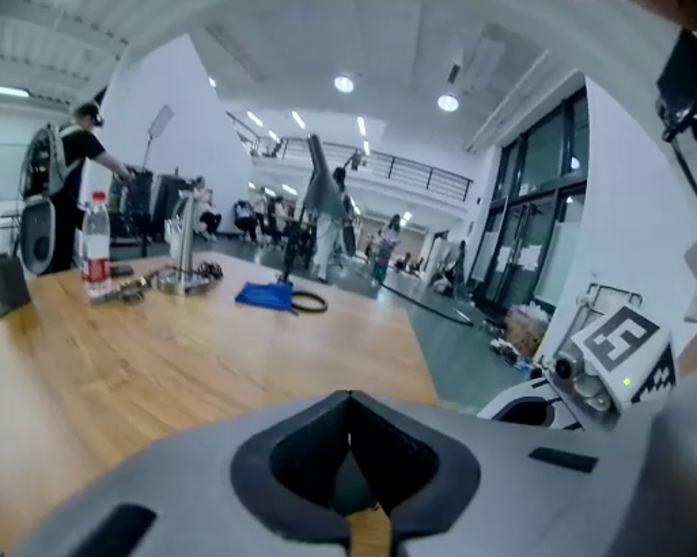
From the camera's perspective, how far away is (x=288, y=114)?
4.78 metres

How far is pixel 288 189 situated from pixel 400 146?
11.320ft

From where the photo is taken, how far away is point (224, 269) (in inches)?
28.11

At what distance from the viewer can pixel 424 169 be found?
5.53m

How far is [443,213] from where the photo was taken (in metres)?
5.69

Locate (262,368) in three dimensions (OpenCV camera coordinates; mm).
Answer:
(-137, 143, 294)

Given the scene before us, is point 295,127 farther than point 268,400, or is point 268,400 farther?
point 295,127

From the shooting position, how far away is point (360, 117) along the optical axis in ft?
15.97

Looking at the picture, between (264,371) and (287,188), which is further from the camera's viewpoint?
(287,188)

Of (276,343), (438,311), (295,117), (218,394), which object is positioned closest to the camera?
(218,394)

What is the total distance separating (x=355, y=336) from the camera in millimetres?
498

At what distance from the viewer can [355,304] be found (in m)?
0.74

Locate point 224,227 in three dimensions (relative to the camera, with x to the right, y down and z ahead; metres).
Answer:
(-2.933, -1.246, 4.402)

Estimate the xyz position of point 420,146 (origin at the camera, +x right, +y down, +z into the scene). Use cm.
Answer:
(207.3, -385.2, 523.9)

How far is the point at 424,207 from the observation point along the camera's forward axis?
575.2 cm

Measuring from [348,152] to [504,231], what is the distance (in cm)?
469.7

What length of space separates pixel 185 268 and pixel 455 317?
3486mm

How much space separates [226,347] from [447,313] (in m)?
3.46

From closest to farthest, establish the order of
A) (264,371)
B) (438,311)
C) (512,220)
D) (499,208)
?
1. (264,371)
2. (438,311)
3. (512,220)
4. (499,208)

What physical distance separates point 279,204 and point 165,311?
15.960ft

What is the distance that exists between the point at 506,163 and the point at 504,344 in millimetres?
4835

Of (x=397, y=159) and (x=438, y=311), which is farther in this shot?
(x=397, y=159)

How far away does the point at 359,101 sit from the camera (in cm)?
445.9
